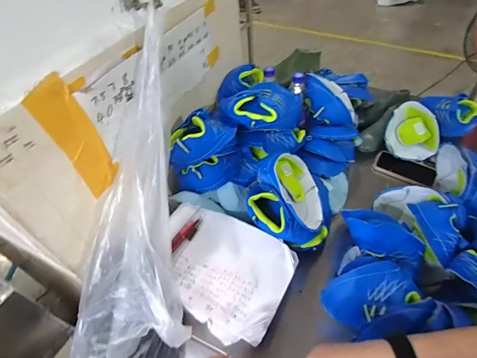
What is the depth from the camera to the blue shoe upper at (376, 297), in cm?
54.9
